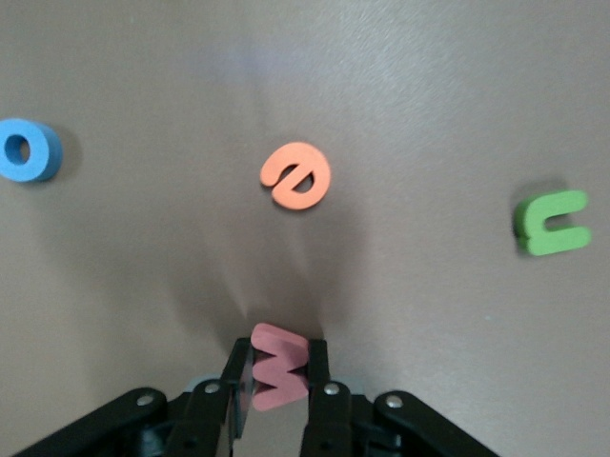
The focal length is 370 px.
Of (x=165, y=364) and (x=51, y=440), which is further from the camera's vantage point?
(x=165, y=364)

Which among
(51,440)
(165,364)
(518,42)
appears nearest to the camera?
(51,440)

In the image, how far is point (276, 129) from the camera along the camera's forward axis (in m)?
0.148

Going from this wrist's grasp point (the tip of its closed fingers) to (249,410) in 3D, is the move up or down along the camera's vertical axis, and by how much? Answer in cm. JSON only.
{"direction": "down", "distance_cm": 2.2}

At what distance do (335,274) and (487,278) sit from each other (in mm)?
64

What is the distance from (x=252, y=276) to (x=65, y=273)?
0.267 ft

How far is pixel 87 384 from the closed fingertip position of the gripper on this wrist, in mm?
89

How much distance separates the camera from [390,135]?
0.482ft

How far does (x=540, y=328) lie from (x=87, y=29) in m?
0.223

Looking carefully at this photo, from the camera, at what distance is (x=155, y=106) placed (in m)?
0.148

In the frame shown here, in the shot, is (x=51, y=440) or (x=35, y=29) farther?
(x=35, y=29)

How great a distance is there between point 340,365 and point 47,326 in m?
0.131

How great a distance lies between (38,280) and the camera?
0.521 feet

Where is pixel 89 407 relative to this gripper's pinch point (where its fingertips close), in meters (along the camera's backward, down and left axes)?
(-0.003, 0.022, 0.089)

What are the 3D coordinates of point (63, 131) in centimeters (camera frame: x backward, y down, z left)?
(-15.0, -4.0, 10.0)

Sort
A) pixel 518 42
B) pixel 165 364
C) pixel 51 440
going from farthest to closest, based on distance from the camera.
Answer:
pixel 165 364
pixel 518 42
pixel 51 440

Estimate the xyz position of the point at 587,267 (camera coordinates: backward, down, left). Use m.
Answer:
(-0.152, 0.015, -0.117)

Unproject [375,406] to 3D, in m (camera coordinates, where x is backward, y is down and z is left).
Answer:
(-0.112, 0.054, -0.021)

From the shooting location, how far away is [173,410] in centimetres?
11.5

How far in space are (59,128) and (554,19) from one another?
0.200m

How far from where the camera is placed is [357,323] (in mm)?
158

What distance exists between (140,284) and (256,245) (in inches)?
2.11

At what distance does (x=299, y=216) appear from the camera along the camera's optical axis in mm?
152

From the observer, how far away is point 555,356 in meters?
0.158

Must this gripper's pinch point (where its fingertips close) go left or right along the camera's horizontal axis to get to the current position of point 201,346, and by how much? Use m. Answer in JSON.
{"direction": "left", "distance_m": 0.036}

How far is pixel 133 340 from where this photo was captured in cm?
16.1
